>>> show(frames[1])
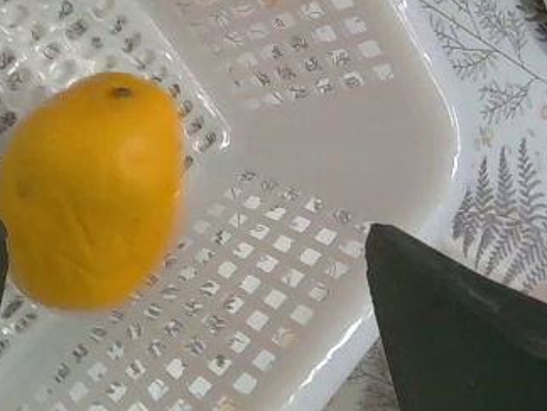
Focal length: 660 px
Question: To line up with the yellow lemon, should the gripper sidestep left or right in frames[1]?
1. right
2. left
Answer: 2.

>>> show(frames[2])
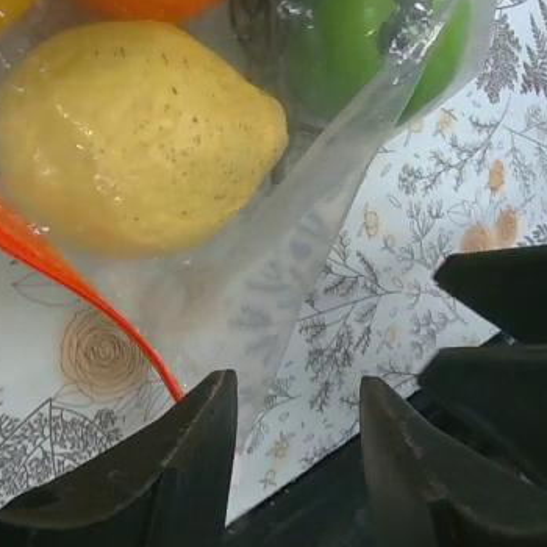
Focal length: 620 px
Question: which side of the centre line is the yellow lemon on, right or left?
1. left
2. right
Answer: 1.

